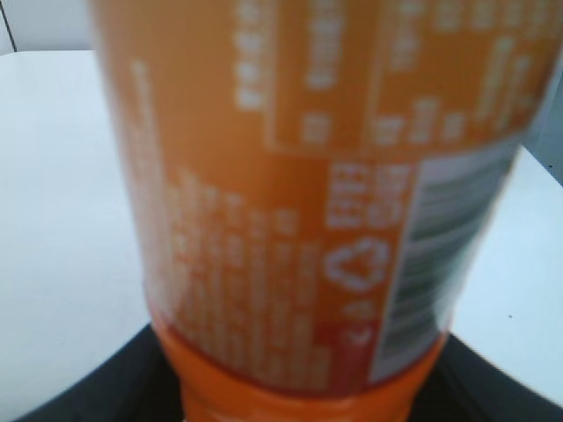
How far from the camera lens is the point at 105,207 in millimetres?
299

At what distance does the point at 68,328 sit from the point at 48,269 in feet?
0.164

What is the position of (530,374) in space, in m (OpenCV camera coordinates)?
(0.109, 0.078, 0.191)

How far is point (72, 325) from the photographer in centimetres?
21.6

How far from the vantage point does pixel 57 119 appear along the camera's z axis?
0.418 m

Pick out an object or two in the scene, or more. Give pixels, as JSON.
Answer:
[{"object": "blurred label", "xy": [299, 221]}]

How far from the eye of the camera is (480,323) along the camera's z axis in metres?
0.214

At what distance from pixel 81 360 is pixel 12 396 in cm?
2.9

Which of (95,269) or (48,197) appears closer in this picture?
(95,269)

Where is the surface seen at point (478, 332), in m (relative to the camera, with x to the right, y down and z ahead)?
(0.095, 0.066, 0.210)

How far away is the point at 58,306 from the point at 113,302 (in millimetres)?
28

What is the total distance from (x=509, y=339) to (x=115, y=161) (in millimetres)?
299

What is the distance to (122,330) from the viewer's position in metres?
0.214

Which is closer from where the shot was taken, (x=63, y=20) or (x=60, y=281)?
(x=60, y=281)

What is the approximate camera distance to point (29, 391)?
0.187m

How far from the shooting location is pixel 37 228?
0.280 meters

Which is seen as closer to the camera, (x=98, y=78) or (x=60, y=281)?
(x=60, y=281)

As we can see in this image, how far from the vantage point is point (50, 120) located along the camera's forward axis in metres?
0.414
